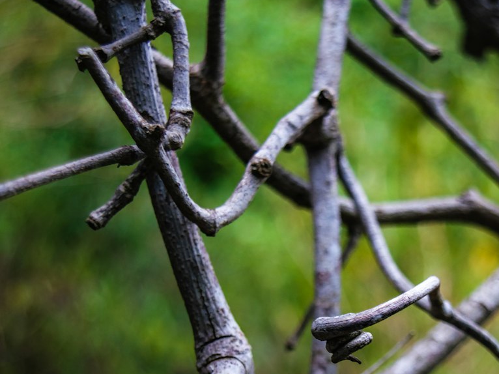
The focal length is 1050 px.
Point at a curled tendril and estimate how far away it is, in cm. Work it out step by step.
Pixel: (354, 324)
Edge pixels: (318, 340), (438, 283)
Apparent size = √((438 - 318)² + (340 - 283)²) = 133 px
Physical size ≈ 4.5 cm
Depth = focal length · physical size / apparent size = 1050 · 4.5 / 133 = 35.5 cm
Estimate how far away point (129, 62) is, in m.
0.419
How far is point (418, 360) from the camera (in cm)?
59.1
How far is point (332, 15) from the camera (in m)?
0.571
